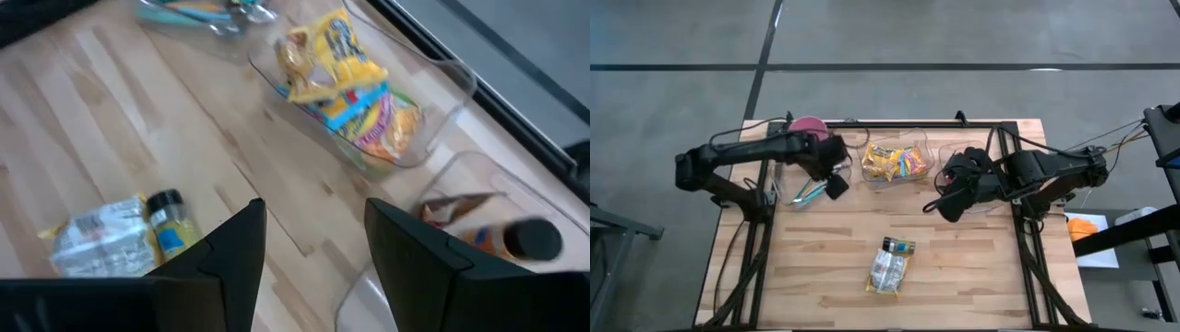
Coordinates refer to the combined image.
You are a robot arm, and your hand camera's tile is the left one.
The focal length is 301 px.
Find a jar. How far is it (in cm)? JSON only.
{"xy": [168, 224], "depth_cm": 36.2}
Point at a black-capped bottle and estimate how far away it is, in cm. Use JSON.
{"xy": [530, 241], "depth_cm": 29.1}
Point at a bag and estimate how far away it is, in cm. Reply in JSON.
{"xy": [97, 234], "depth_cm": 35.8}
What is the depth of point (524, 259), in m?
0.297
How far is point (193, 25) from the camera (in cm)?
51.2
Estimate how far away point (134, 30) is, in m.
0.509
